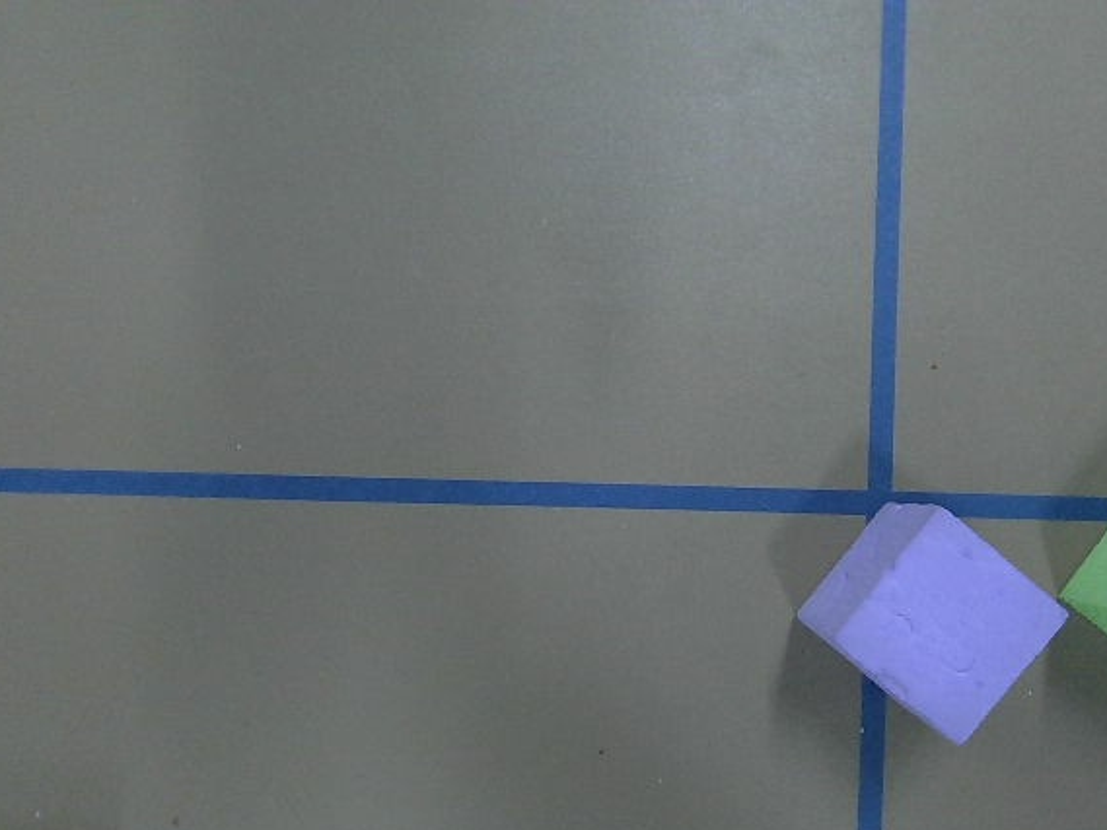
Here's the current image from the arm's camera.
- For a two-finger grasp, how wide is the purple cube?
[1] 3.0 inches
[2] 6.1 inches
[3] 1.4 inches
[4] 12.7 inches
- [1]
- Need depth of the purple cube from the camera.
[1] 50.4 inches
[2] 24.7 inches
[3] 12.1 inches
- [3]
